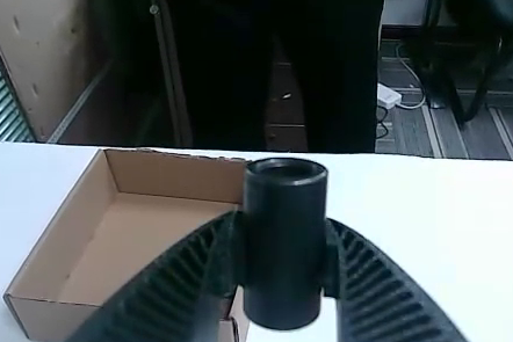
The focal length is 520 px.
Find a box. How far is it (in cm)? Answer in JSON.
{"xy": [135, 202], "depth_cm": 45.8}
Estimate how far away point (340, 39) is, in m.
0.88
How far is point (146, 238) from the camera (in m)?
0.43
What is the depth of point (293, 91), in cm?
122.0
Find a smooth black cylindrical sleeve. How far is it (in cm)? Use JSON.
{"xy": [280, 285], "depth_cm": 12.4}
